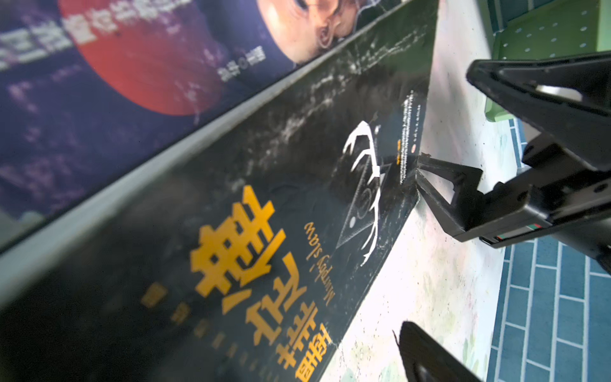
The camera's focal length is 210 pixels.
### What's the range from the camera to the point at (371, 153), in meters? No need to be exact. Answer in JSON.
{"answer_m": 0.13}

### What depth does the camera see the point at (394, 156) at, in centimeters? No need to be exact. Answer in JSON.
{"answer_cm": 15}

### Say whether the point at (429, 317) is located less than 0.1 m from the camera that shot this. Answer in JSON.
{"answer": false}

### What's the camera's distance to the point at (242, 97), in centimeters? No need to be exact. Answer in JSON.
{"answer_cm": 8}

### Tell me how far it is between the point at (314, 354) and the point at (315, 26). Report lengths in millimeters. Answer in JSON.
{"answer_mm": 160}

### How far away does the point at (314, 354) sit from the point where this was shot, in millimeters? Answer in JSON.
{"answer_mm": 125}

